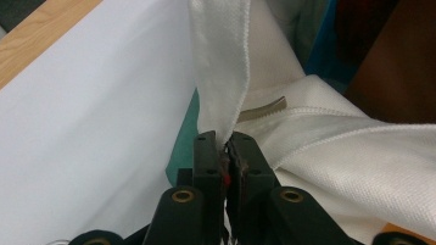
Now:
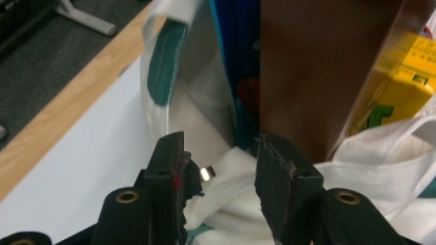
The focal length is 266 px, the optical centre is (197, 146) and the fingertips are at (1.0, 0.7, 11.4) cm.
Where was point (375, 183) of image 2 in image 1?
out of view
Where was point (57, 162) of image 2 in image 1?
[46, 74]
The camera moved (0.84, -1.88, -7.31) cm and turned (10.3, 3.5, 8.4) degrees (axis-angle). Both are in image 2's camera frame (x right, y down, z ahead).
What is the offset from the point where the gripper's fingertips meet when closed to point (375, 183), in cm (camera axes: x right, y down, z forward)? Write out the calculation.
Same point in image 1: out of view, so can't triangulate
Depth by eye ~ 14.0 cm
Right of the camera = (x - centre x) * depth / focal length = (375 - 197) * 14.0 / 266 = 9.4 cm
Down from the camera = (y - centre y) * depth / focal length = (183 - 146) * 14.0 / 266 = 1.9 cm
Offset = (right, down, depth) - fingertips = (9.4, 1.9, 14.0) - (1.0, 0.7, 11.4) = (8.4, 1.2, 2.6) cm
Between the fingers? no
